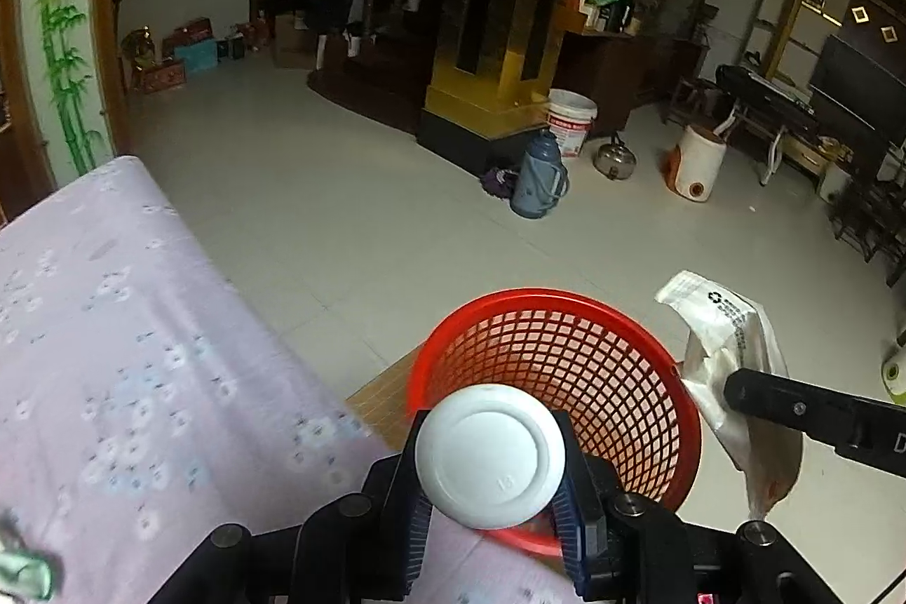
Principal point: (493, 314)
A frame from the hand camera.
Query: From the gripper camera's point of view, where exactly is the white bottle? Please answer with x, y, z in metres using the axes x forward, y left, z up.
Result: 0.079, 0.000, -0.029
